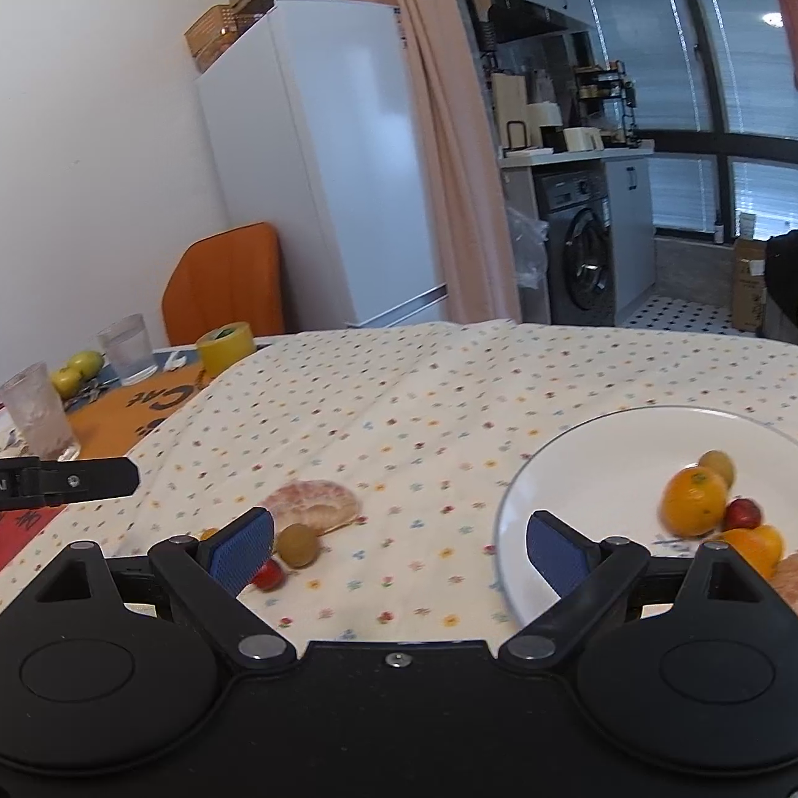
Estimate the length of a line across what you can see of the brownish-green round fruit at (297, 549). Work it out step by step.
True span ≈ 2.7 cm
Edge pixels: (297, 523), (297, 568)
Span in pixels = 568 - 523 = 45 px
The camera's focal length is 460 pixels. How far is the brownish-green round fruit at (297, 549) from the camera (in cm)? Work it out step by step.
Distance from the camera = focal length · true span / span in pixels = 460 · 2.7 / 45 = 27.6 cm
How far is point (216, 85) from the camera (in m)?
1.003
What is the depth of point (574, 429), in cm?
26.6
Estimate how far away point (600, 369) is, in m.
0.402
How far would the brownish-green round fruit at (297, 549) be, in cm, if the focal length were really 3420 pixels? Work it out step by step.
Distance from the camera = focal length · true span / span in pixels = 3420 · 2.7 / 45 = 205.2 cm
